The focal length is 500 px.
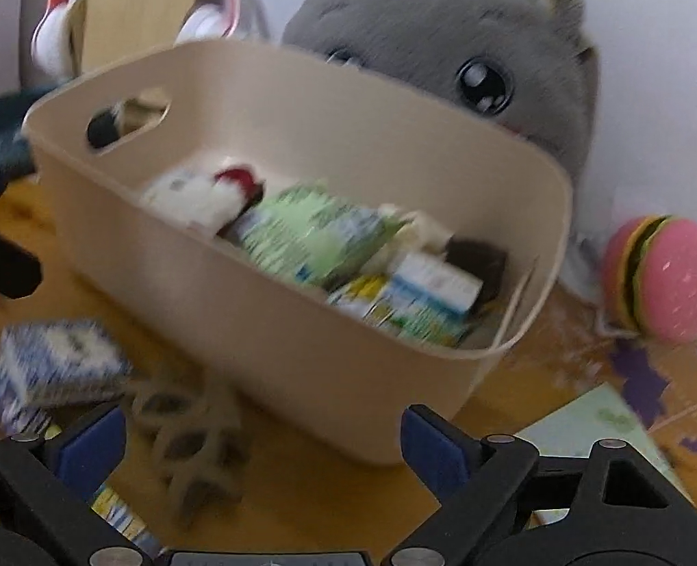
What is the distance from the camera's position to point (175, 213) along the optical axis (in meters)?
0.257

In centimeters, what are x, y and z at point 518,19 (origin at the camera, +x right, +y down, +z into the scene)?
(13.3, -19.4, 33.3)

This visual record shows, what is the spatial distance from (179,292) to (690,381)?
1.347ft

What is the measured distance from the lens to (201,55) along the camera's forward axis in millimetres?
365

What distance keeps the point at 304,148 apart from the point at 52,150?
0.209 m

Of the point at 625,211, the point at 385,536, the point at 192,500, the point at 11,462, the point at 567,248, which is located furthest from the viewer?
the point at 567,248

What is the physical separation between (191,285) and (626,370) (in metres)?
0.329

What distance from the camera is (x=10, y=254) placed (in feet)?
0.500

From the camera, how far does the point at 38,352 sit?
0.750 feet

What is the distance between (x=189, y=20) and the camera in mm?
391

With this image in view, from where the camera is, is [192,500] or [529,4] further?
[529,4]

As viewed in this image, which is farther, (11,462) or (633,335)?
(633,335)

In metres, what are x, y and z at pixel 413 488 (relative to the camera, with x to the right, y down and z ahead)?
(0.038, 0.111, 0.265)

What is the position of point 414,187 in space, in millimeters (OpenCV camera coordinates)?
(49, -69, 369)

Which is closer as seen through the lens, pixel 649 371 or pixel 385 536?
pixel 385 536

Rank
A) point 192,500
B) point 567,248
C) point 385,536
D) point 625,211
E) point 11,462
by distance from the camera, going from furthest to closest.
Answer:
point 567,248 → point 625,211 → point 385,536 → point 192,500 → point 11,462

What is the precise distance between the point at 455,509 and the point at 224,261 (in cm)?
14.8

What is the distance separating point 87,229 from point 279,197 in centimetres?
11.5

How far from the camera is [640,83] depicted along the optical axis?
36.0 centimetres

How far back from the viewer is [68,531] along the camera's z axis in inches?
2.23

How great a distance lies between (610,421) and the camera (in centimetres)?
31.8

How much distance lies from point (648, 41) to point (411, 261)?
28.8 centimetres

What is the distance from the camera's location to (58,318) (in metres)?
0.294
